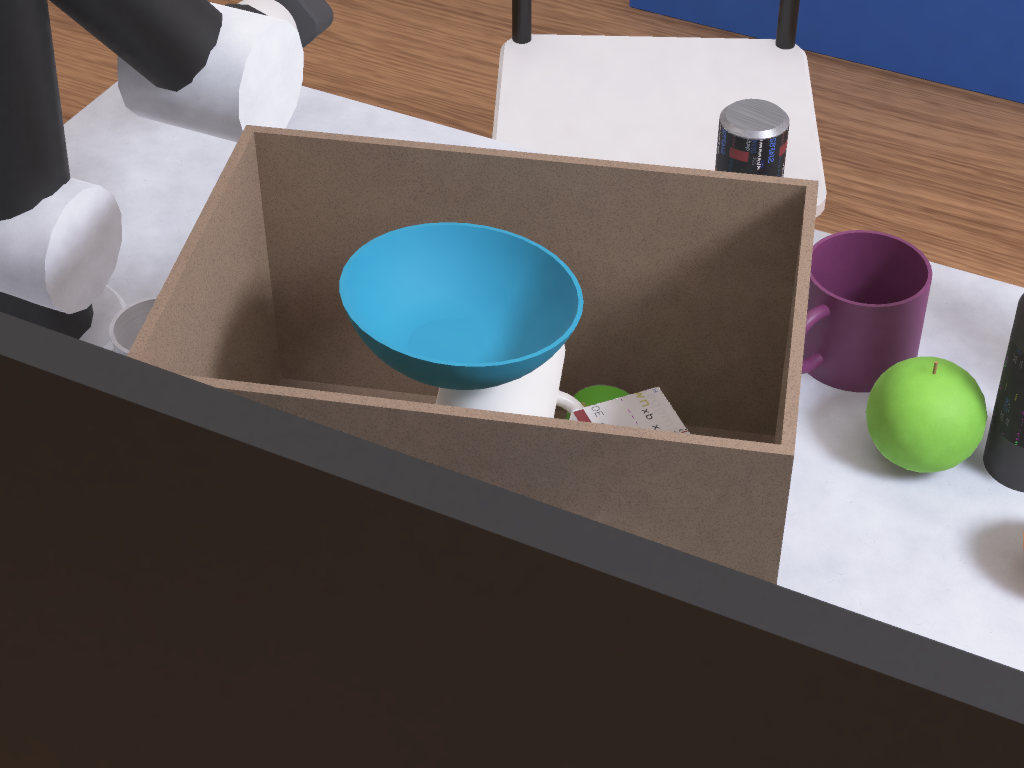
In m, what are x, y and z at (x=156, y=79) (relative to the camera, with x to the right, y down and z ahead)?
(-0.251, -0.215, 1.297)

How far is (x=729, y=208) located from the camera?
119.7 cm

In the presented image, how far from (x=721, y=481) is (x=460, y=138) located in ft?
2.227

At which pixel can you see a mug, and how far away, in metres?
(863, 330), 1.319 metres

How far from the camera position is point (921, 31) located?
338.1 centimetres

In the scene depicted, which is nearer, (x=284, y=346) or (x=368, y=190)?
(x=368, y=190)

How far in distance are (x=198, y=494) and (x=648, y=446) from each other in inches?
14.88

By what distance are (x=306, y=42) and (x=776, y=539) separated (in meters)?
0.643

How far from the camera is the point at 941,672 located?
564 mm

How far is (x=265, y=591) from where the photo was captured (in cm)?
69.2

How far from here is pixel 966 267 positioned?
3.010 metres

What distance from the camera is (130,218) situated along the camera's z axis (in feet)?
4.997

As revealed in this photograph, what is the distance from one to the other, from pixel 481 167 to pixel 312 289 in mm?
171

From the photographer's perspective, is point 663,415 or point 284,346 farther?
point 284,346

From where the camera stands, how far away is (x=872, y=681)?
0.568m

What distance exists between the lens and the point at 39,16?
1.200m

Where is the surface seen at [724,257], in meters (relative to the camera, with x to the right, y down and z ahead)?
(0.141, -0.084, 1.223)

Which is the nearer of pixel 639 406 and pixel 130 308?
pixel 639 406
